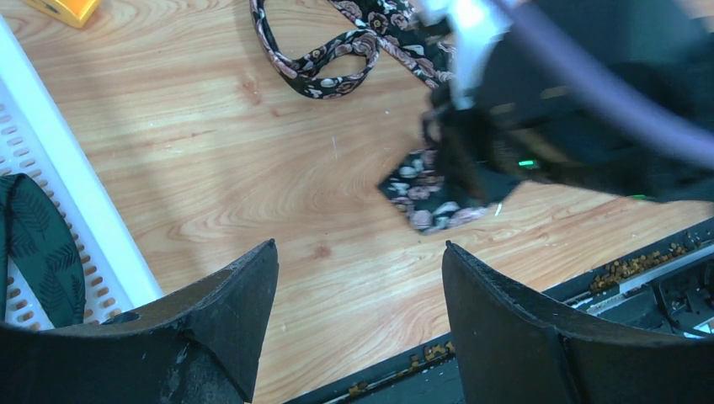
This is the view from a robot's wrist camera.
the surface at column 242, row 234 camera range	33 cm
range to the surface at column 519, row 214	41 cm
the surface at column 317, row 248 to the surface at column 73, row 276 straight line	19 cm
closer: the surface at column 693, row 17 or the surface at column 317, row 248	the surface at column 693, row 17
